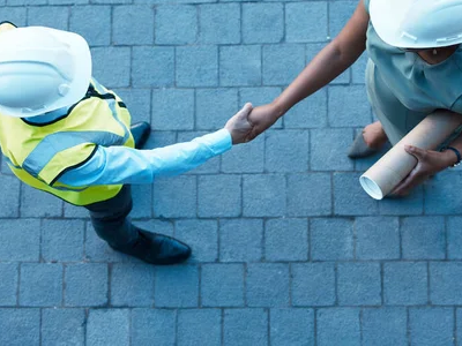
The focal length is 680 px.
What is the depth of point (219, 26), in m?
4.55
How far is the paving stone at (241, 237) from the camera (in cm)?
425.4
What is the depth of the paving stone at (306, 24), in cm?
452.7
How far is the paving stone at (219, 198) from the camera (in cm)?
431.2
